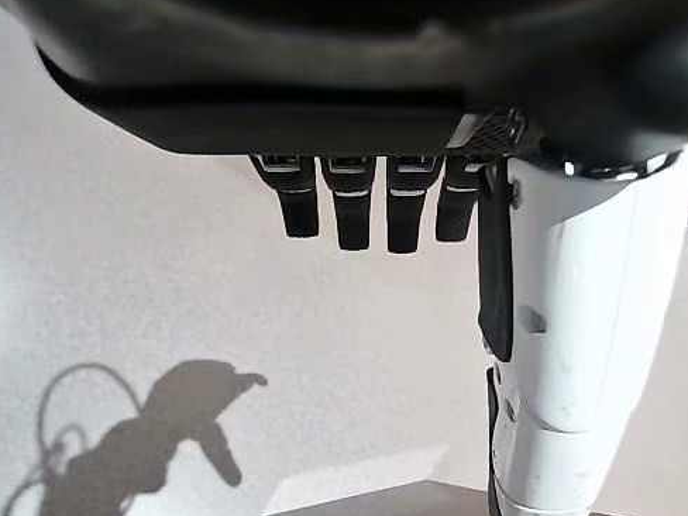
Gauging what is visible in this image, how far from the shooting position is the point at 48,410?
552 mm

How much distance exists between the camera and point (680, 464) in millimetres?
902

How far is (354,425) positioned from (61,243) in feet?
1.576

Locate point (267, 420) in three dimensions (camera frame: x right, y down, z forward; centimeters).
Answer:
(-10.6, 22.7, 63.3)

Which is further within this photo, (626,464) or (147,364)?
(626,464)

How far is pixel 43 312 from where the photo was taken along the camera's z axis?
0.601m

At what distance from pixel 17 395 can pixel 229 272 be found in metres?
0.293

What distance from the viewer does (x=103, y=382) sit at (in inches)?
23.05

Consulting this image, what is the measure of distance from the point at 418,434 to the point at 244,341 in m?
0.306

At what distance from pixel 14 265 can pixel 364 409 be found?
507mm

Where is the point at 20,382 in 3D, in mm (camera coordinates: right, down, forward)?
(-375, 146, 557)

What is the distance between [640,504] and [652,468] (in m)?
0.089

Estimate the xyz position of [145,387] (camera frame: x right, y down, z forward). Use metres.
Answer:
(-0.252, 0.166, 0.599)

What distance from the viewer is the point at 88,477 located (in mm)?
533

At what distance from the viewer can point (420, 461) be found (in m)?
0.683

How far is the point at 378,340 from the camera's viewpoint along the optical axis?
2.493 feet

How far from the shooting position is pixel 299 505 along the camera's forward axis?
59.7 centimetres

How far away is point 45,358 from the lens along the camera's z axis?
577 millimetres

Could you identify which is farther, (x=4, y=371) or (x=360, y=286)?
(x=360, y=286)

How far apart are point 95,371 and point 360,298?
397 millimetres
